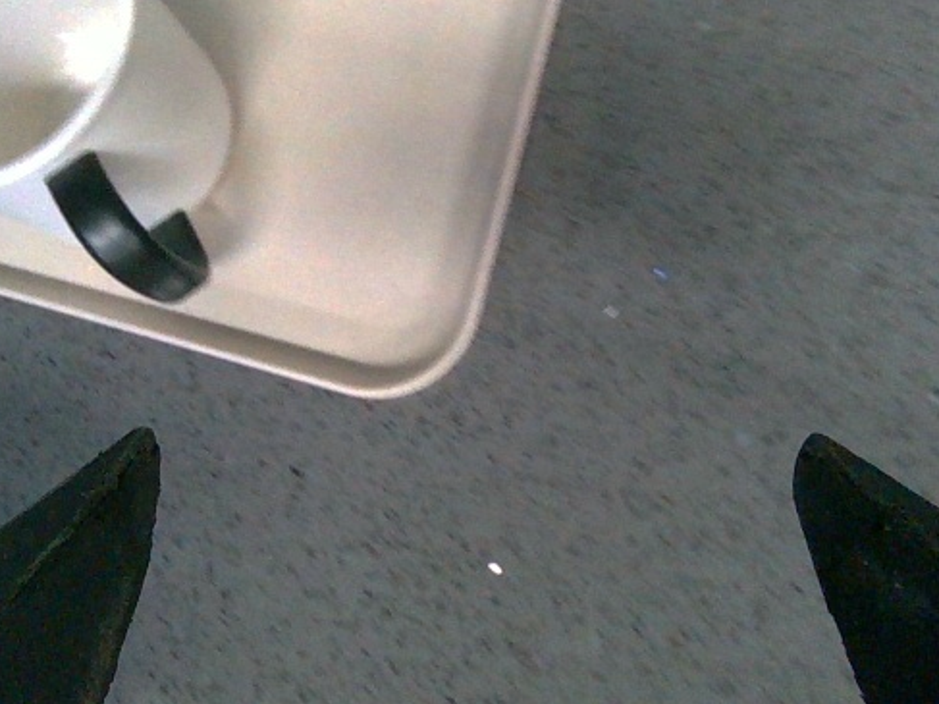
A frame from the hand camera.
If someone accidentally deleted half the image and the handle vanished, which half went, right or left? left
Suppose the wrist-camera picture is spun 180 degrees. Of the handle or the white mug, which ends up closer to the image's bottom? the white mug
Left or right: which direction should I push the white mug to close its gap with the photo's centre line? right
